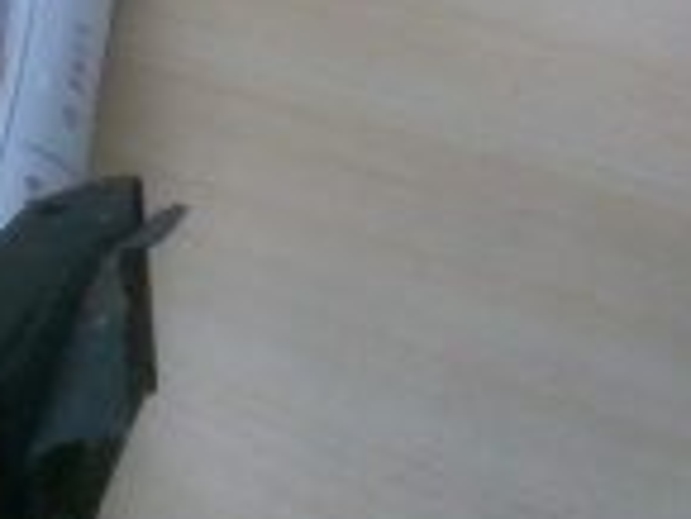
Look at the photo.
What's the depth to the point at 283,335? [millimetres] Leave out the unit. 158
Find the distance between the point at 483,454 and the camera. [millimetres] Leave out the unit. 146
Seen from the camera, which is farther off, the point at 40,207 or the point at 388,54? point at 388,54
Along the viewing direction, how far away is the point at 564,516? [millimetres] Leave out the unit. 140
